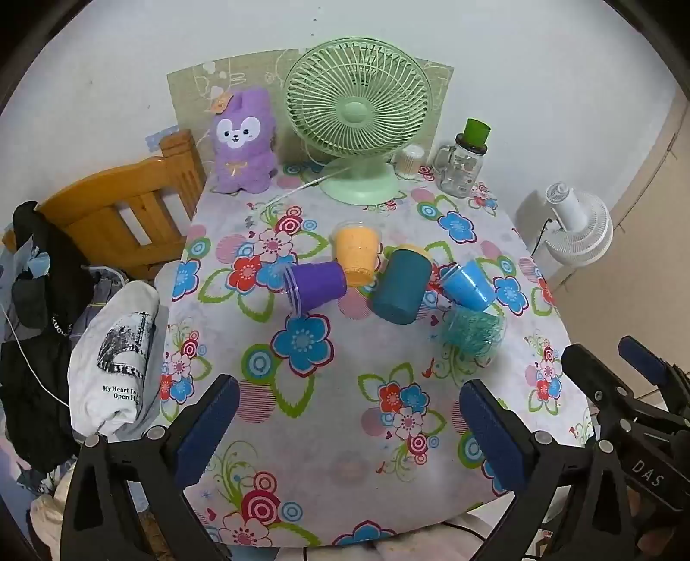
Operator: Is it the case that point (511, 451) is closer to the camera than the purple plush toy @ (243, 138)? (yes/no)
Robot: Yes.
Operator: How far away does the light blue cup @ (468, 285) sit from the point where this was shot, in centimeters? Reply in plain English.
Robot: The camera sees the light blue cup @ (468, 285) at a depth of 36.1 cm.
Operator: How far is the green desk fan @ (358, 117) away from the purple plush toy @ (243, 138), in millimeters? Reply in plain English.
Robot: The segment joining the green desk fan @ (358, 117) and the purple plush toy @ (243, 138) has a length of 241 mm.
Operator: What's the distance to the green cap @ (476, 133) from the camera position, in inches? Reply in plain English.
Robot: Looking through the camera, the green cap @ (476, 133) is about 16.1 in away.
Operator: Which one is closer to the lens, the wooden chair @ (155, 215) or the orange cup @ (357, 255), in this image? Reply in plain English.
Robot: Looking at the wooden chair @ (155, 215) and the orange cup @ (357, 255), the camera sits closer to the orange cup.
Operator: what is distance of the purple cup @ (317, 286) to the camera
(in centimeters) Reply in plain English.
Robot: The camera sees the purple cup @ (317, 286) at a depth of 33.6 cm.
